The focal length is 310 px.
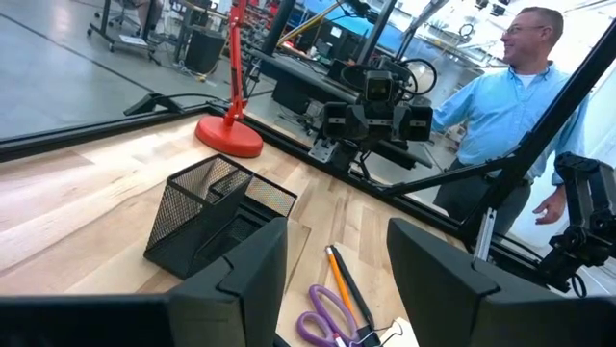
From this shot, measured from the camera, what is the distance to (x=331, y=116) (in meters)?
0.572

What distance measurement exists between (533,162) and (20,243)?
89.1 cm

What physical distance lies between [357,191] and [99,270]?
57.0cm

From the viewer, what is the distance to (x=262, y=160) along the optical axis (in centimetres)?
70.1

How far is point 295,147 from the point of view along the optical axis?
84.9 cm

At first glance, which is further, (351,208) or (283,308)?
(351,208)

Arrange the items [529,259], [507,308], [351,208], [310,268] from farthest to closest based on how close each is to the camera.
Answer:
[529,259]
[351,208]
[310,268]
[507,308]

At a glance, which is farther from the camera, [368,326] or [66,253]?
[368,326]

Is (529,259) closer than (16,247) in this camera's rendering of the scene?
No

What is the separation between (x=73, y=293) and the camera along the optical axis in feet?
0.868

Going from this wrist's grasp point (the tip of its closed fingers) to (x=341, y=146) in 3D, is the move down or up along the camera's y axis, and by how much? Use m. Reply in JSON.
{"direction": "up", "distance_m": 0.097}

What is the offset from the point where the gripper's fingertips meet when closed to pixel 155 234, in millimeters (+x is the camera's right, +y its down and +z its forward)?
(-181, 44, 231)

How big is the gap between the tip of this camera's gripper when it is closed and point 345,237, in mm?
435

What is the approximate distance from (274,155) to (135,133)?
29.7 centimetres

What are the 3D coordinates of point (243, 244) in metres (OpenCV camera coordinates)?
(-0.017, 0.017, 0.080)

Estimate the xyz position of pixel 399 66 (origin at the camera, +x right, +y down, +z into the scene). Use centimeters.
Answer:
(16.2, -20.1, 56.7)

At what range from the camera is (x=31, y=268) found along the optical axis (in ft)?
0.889

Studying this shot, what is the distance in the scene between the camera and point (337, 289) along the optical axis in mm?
412

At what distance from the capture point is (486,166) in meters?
0.755

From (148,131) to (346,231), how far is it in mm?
427

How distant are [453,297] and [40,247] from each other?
366 millimetres

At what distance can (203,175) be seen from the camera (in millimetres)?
421

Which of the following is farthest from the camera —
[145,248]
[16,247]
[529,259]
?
[529,259]

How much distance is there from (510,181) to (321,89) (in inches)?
31.40

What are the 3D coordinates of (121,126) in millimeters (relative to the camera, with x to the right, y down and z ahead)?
(-346, -92, 566)

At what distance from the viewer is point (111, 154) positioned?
19.10 inches

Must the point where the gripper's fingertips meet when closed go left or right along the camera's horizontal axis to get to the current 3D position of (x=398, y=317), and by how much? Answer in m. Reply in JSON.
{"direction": "right", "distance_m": 0.105}
